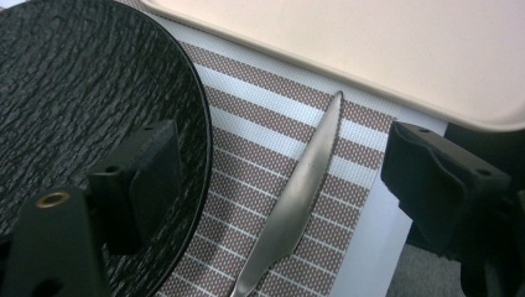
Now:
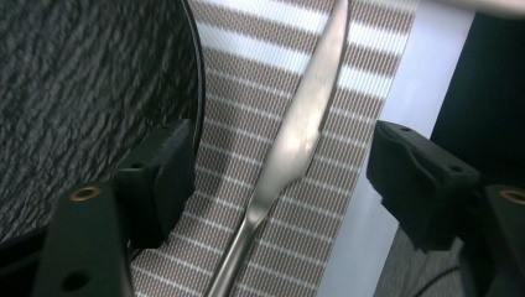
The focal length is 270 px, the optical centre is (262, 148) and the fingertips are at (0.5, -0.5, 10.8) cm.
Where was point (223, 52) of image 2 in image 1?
[230, 133]
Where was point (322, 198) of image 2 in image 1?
[308, 276]
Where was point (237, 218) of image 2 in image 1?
[227, 287]
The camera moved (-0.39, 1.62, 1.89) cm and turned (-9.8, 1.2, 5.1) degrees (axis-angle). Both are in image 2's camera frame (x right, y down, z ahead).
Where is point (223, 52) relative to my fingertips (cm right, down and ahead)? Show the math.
Match in image 1: (230, 133)
Lens distortion: small
With the camera's turn undone = (230, 133) rotated by (9.8, -1.2, -5.1) degrees = (220, 89)
Parallax in y = 89 - 52 = 37 px
Pixels from centre = 89 - 148 = -59 px
Depth = (focal length × move down - pixels from centre × move ahead) / parallax = (270 × 1.62 - (-59) × 1.89) / 37 = (437.4 - (-111.51)) / 37 = 548.91 / 37 = 14.8 cm
Right of the camera = (x - centre x) × depth / focal length = (223 - 262) × 14.8 / 270 = -2.1 cm
Down from the camera = (y - centre y) × depth / focal length = (52 - 148) × 14.8 / 270 = -5.3 cm
Offset = (right, down, depth) - fingertips = (-2.1, -5.3, 14.8) - (0.5, -0.5, 10.8) = (-2.6, -4.8, 4.0) cm
Would the fingertips close on that exact spot? no
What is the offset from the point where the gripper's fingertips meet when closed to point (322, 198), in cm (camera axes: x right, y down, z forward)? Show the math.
Match in image 1: (308, 276)
Lens distortion: small
With the camera's turn undone = (308, 276) rotated by (9.8, -1.2, -5.1) degrees = (308, 219)
Parallax in y = 219 - 198 = 21 px
Pixels from centre = 219 - 148 = 71 px
Depth = (focal length × move down - pixels from centre × move ahead) / parallax = (270 × 1.62 - 71 × 1.89) / 21 = (437.4 - 134.19) / 21 = 303.21 / 21 = 14.4 cm
Right of the camera = (x - centre x) × depth / focal length = (322 - 262) × 14.4 / 270 = 3.2 cm
Down from the camera = (y - centre y) × depth / focal length = (198 - 148) × 14.4 / 270 = 2.7 cm
Offset = (right, down, depth) - fingertips = (3.2, 2.7, 14.4) - (0.5, -0.5, 10.8) = (2.7, 3.2, 3.6) cm
Would the fingertips close on that exact spot? no
